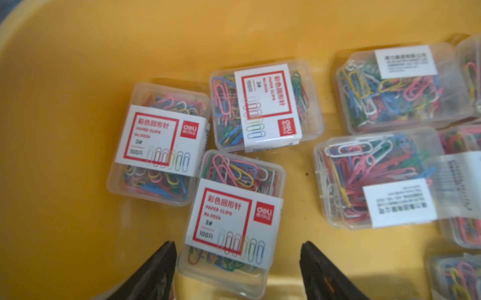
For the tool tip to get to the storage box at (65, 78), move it 88mm to the left, 81mm up and 29mm forward.
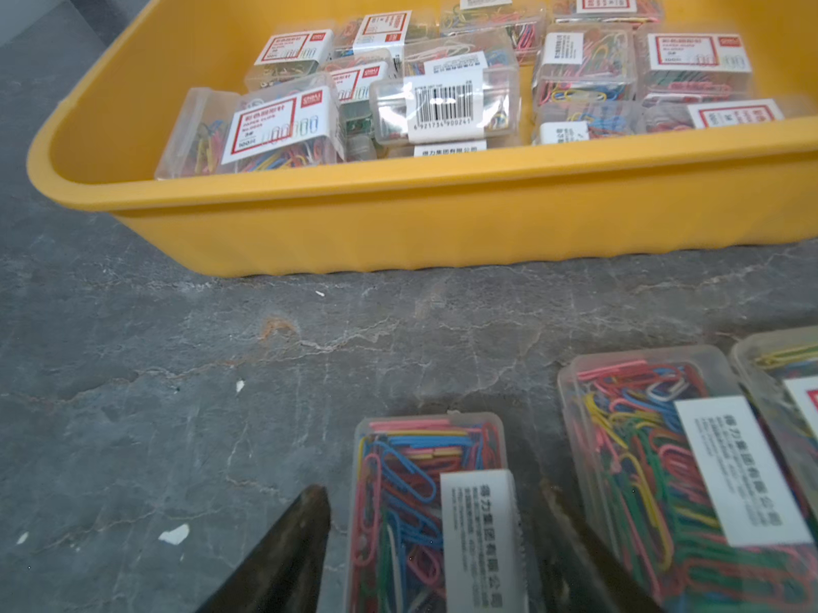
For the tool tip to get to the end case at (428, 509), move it 1mm to the left, 6mm down and 2mm forward.
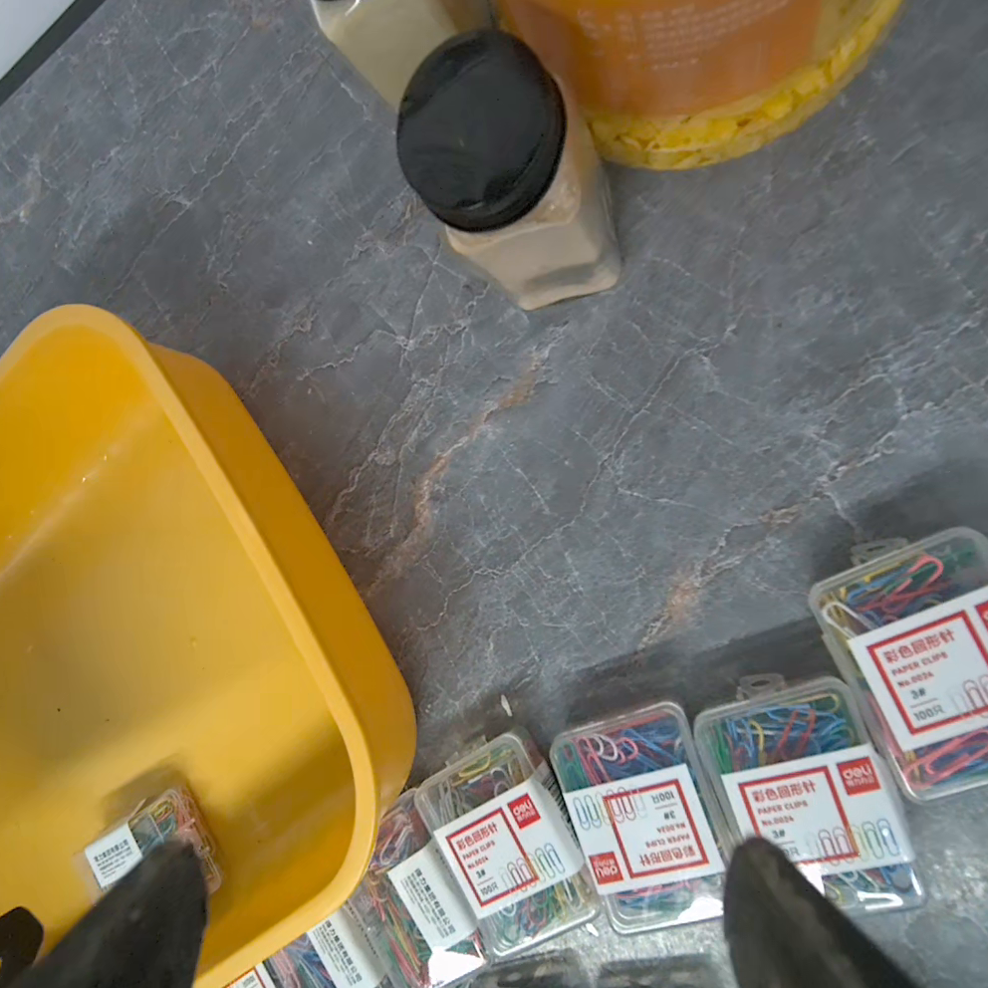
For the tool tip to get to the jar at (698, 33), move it 56mm to the right, 109mm up and 132mm forward.
